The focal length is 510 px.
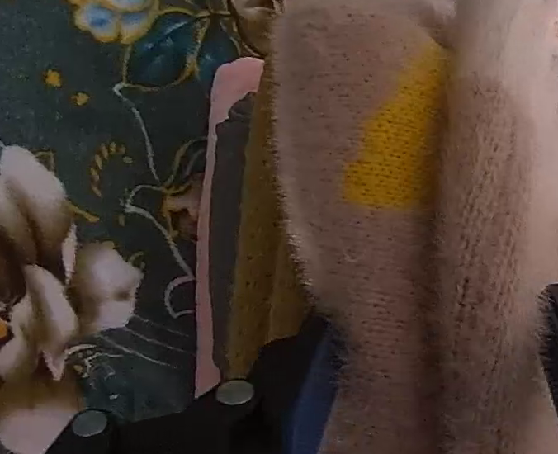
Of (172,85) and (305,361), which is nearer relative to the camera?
(305,361)

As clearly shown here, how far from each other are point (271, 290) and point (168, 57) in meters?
0.164

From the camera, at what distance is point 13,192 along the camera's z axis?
0.241m

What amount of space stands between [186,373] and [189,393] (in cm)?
1.2

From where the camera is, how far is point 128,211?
0.284m

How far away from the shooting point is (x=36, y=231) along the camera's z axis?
0.249 metres

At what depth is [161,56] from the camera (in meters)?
0.298

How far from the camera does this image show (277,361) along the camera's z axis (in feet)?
0.309

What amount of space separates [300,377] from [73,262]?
20.8 cm

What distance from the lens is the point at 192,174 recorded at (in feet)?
1.025

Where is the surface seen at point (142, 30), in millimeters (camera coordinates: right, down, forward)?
(-89, -113, 288)

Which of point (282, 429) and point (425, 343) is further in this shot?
point (425, 343)

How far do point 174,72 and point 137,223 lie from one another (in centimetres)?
9.4

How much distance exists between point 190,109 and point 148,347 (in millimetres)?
144

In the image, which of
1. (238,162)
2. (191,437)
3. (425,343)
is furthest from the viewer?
(238,162)

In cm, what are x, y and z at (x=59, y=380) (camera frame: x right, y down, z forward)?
(-12.3, 8.3, 25.0)

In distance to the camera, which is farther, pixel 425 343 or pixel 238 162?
pixel 238 162

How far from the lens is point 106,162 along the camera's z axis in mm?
276

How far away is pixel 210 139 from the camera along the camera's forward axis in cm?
31.5

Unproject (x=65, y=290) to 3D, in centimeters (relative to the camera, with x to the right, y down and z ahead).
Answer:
(-11.8, 3.6, 25.8)

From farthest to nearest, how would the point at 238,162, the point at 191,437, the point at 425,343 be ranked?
the point at 238,162
the point at 425,343
the point at 191,437

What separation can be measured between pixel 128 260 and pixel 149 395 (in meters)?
0.078

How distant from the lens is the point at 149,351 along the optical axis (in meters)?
0.287
